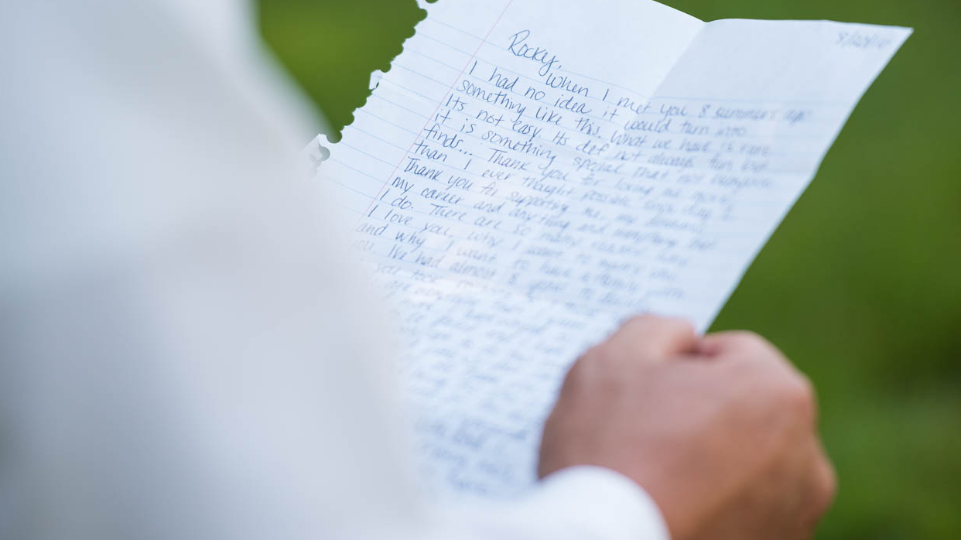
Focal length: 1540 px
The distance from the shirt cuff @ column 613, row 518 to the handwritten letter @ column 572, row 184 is 7.6 inches.
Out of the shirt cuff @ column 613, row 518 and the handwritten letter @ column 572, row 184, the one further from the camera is the handwritten letter.
